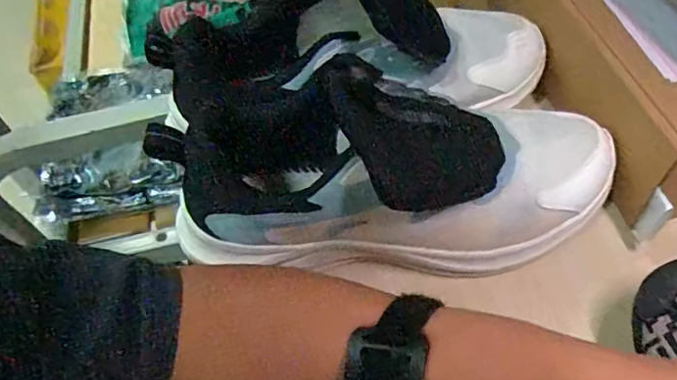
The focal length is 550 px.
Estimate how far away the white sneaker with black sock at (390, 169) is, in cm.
33.1
